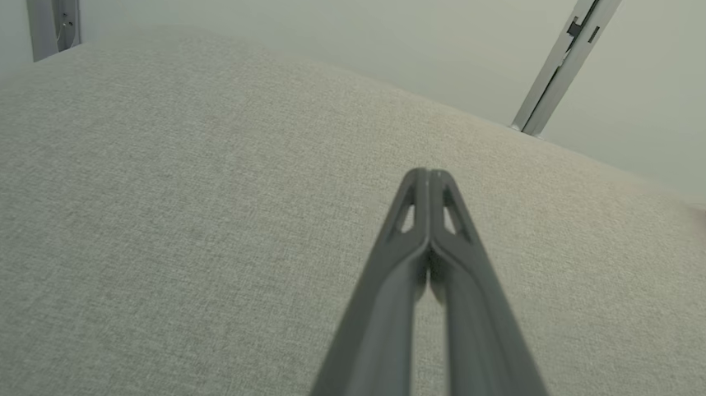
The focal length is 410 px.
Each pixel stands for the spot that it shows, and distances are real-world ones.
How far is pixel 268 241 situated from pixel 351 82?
27.6cm

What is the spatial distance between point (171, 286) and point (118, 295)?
23 mm

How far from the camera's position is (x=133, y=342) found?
20.6 centimetres

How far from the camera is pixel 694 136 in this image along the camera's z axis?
0.806m

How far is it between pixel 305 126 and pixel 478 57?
0.578m

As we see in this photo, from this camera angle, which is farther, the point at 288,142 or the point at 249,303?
the point at 288,142

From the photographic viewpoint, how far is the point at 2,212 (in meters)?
0.236

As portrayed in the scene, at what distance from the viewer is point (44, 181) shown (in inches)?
10.11

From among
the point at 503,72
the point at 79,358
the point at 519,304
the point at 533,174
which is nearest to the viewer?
the point at 79,358

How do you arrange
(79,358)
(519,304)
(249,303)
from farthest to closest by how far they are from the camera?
(519,304)
(249,303)
(79,358)

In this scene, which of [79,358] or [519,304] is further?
[519,304]

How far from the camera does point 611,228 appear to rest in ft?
1.187

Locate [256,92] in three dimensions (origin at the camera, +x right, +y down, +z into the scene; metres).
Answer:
(-0.089, -0.100, 0.388)

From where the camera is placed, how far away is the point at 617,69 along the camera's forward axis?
751 mm

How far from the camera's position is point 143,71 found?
0.378 meters

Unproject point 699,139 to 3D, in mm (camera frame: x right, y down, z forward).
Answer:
(798, -132, 806)

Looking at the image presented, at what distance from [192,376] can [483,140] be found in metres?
0.356

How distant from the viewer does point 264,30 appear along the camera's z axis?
2.751 ft

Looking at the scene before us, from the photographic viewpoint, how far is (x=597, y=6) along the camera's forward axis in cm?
69.5

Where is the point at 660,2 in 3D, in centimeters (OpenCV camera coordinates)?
(59.2, -37.8, 66.2)

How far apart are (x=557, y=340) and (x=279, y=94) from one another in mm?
315

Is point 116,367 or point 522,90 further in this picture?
point 522,90

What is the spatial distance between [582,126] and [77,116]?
897 mm
